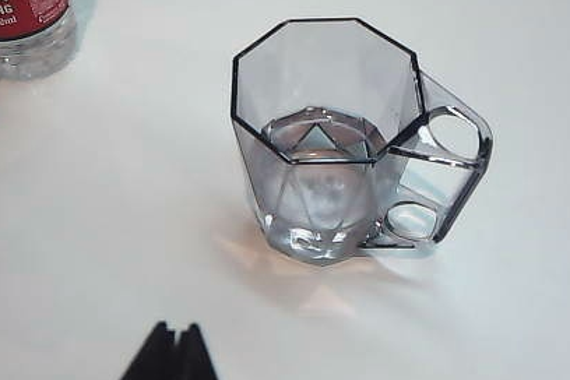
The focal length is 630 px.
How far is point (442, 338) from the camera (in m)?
0.29
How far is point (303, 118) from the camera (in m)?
0.33
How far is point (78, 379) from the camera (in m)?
0.29
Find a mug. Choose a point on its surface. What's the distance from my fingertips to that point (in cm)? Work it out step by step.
Where the fingertips would meet: pixel (180, 351), depth ≈ 9.6 cm
Mug: pixel (379, 193), depth ≈ 27.5 cm
Forward = object depth − fingertip depth = 27.5 − 9.6 = 17.9 cm
Right of the fingertips ≈ 6.9 cm
Down from the fingertips ≈ 0.2 cm
Total distance = √(forward² + right² + down²) = √(17.9² + 6.9² + 0.2²) = 19.2 cm
